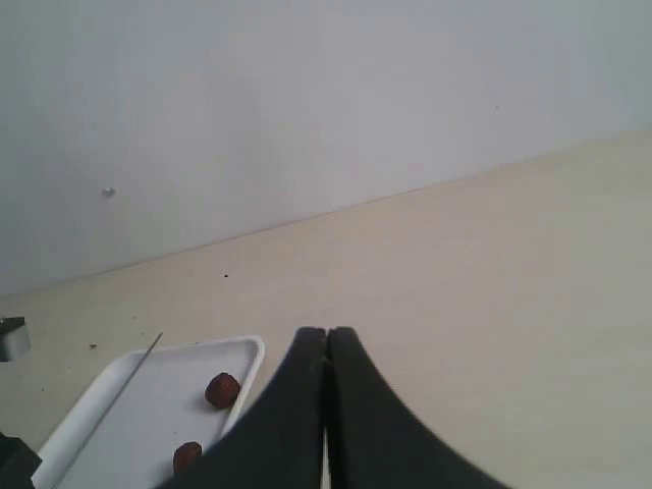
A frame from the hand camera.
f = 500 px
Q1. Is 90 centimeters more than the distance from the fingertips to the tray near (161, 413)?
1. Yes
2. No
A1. 1

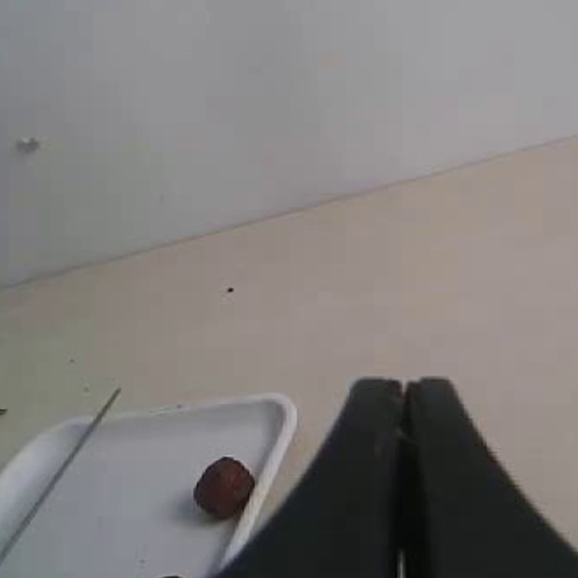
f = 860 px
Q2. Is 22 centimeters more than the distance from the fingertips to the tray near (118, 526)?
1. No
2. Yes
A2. 1

